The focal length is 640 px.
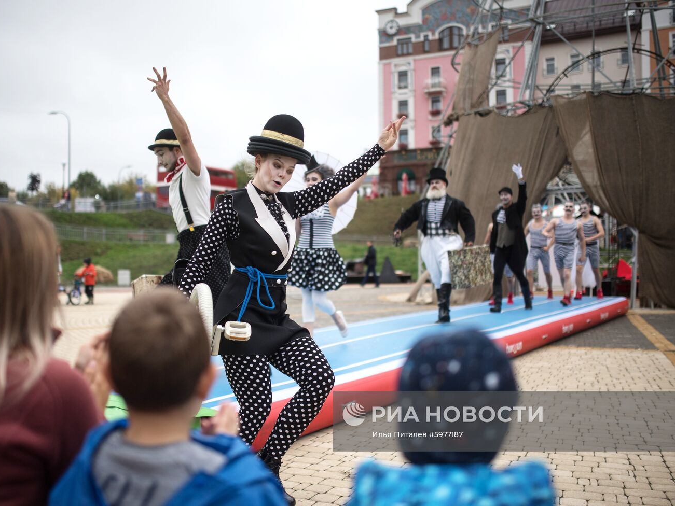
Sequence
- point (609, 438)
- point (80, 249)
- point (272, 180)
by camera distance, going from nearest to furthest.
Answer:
point (272, 180) < point (609, 438) < point (80, 249)

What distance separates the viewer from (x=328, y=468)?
13.3 ft

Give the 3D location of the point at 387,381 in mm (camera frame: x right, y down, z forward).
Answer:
(423, 1092, 5448)

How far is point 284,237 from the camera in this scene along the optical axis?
11.3 feet

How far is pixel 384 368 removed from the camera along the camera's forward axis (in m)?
5.65

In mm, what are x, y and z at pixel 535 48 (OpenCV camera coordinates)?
(5264, -5438, 17099)

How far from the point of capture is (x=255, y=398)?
132 inches

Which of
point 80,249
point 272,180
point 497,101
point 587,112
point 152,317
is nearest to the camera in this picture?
point 152,317

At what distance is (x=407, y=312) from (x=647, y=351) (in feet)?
20.6

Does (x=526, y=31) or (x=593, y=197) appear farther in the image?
(x=526, y=31)

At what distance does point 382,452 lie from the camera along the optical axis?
4.40 m

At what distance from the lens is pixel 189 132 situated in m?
4.11

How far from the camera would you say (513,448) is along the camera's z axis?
173 inches

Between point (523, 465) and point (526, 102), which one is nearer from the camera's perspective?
point (523, 465)

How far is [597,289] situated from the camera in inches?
538

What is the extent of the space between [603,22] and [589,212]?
35.9 meters

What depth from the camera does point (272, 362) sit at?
3.45 metres

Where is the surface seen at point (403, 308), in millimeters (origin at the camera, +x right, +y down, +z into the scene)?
(1604, 1346, 15613)

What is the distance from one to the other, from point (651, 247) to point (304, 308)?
31.4 feet

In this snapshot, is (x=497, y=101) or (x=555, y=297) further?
(x=497, y=101)

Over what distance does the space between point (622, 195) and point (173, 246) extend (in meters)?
33.6

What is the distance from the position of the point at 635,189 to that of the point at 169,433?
14.1 metres

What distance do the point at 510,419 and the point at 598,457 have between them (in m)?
2.99
